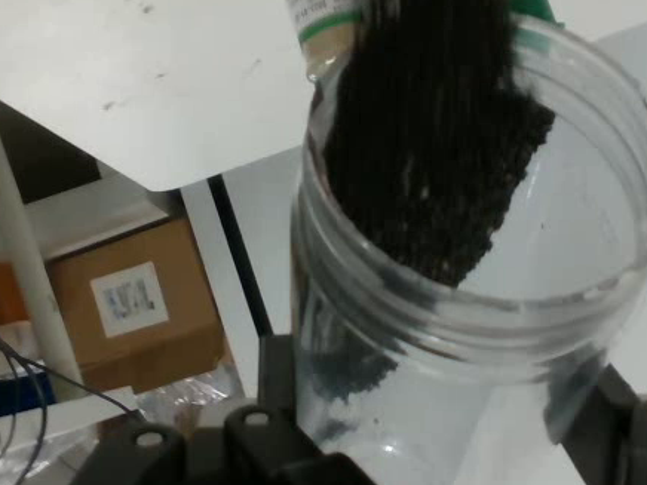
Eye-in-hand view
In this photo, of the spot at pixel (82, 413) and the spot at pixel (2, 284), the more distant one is the spot at pixel (2, 284).
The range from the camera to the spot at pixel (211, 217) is 4.0 feet.
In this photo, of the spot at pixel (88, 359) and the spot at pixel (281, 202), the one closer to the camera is the spot at pixel (281, 202).
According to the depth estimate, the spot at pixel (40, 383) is 3.9 feet from the camera.
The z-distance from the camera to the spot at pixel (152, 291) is 4.5 feet.
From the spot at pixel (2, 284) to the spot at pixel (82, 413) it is 1.0 feet.
